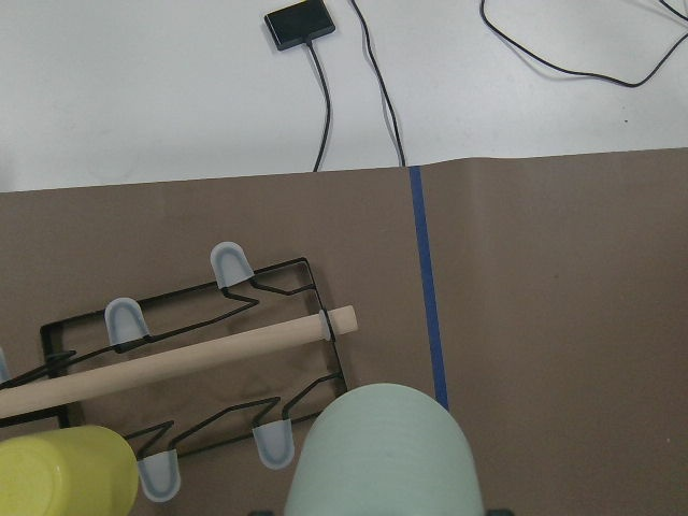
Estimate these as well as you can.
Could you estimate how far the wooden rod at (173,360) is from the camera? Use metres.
I'd say 0.25m.
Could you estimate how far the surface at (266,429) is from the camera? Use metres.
I'd say 0.27m.
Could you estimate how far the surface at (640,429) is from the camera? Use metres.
I'd say 0.44m.
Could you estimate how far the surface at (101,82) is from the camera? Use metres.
I'd say 0.57m.
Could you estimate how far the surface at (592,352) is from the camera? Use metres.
I'd say 0.45m.
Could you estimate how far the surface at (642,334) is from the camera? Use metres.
I'd say 0.45m.
